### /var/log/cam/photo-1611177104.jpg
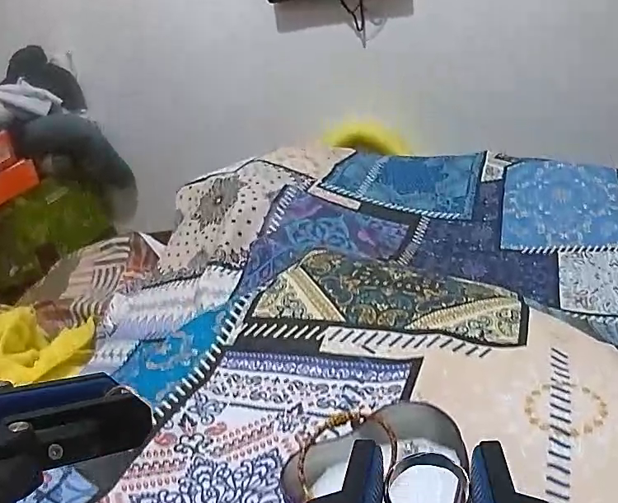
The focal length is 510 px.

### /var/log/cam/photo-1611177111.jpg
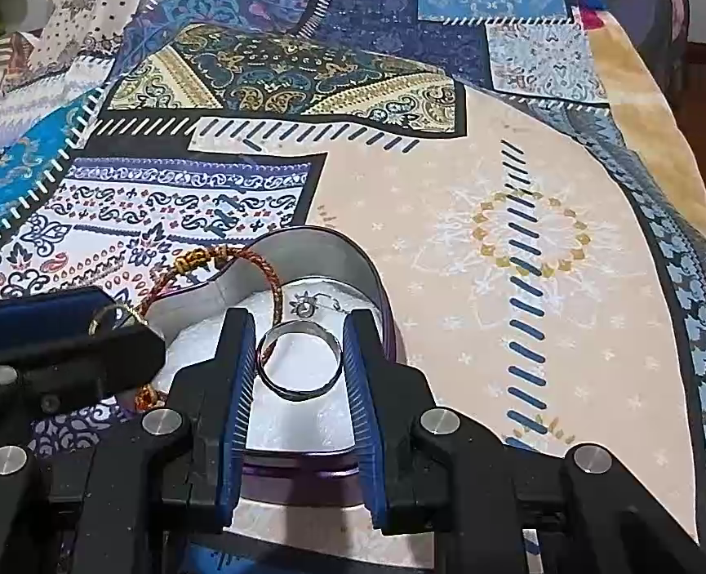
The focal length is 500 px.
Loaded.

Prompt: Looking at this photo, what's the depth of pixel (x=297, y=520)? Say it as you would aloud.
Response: six inches

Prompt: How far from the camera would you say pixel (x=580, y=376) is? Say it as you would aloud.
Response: six inches

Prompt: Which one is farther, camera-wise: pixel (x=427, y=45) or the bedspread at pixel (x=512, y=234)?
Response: pixel (x=427, y=45)

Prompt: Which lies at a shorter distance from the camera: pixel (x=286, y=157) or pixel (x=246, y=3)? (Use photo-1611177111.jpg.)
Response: pixel (x=286, y=157)

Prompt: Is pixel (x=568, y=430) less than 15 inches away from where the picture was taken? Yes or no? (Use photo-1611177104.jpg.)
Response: yes

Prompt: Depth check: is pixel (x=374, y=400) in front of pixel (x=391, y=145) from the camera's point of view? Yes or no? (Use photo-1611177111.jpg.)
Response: yes

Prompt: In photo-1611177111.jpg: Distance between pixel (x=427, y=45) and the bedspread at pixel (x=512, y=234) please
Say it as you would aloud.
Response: fifteen inches

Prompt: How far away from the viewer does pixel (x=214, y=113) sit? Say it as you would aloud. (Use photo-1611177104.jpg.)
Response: sixty-six inches

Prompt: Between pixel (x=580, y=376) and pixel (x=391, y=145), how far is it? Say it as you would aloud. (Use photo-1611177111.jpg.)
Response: six inches

